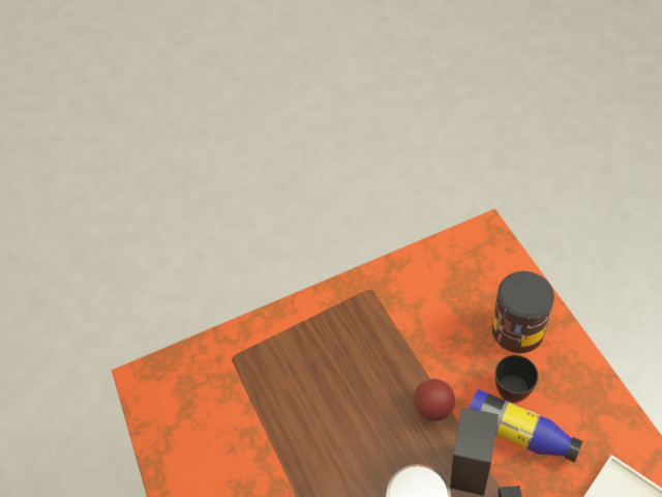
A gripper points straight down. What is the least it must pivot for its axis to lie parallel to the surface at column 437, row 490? 90°
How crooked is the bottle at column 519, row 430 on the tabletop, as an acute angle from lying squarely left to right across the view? 28°
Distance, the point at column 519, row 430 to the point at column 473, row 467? 11.0 cm
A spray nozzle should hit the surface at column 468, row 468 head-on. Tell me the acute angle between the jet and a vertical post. 90°
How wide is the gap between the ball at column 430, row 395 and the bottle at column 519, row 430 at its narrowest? 2.0 cm
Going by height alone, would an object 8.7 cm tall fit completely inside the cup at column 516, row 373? no
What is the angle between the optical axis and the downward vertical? 35°
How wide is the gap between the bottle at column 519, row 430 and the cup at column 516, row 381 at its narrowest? 0.6 cm
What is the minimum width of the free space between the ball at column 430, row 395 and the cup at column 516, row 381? 5.8 cm
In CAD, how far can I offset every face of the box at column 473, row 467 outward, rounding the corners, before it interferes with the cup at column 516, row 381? 6.8 cm
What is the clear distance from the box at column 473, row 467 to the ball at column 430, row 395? 3.1 cm
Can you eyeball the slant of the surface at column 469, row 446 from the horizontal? 0°
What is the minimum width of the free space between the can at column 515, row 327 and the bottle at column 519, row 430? 8.3 cm
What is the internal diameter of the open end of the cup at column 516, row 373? 5.4 cm
